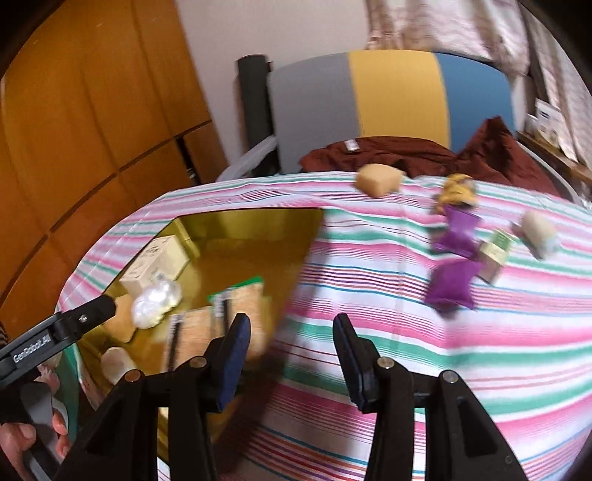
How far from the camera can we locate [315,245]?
205 mm

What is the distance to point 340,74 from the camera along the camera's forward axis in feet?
2.23

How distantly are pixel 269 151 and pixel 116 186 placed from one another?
26.24 inches

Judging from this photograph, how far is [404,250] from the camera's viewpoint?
23.3cm

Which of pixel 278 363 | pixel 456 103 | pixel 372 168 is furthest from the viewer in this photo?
pixel 456 103

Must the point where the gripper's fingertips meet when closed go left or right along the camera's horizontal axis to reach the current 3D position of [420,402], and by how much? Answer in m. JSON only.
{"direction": "right", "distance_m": 0.046}

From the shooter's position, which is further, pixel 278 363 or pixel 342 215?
pixel 342 215

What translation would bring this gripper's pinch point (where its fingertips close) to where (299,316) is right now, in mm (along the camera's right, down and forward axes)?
(7, 12, 57)

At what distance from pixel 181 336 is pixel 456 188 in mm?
381

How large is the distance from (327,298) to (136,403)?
0.19 metres

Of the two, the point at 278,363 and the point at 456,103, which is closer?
the point at 278,363

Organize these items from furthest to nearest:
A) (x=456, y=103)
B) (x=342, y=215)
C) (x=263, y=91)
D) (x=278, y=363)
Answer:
(x=263, y=91)
(x=456, y=103)
(x=342, y=215)
(x=278, y=363)

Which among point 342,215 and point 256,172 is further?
point 256,172

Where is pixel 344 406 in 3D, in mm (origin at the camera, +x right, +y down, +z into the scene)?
(39, 108, 137)

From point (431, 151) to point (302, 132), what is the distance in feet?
1.78

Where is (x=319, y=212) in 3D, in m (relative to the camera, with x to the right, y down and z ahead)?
(0.033, -0.052, 0.252)

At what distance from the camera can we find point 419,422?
0.366 ft

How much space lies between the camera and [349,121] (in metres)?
0.78

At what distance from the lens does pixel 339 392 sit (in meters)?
0.15

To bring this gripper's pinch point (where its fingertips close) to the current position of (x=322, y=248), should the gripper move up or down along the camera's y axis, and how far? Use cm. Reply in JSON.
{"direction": "up", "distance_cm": 4.7}

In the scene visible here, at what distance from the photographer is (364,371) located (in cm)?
7.1

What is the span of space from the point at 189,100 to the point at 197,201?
94.0 centimetres

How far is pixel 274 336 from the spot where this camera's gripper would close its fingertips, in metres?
0.02

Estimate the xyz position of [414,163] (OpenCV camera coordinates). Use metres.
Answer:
(0.459, -0.350, 0.694)

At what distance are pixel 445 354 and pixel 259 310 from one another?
0.573ft

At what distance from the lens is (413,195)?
0.32 m

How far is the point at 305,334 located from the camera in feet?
0.64
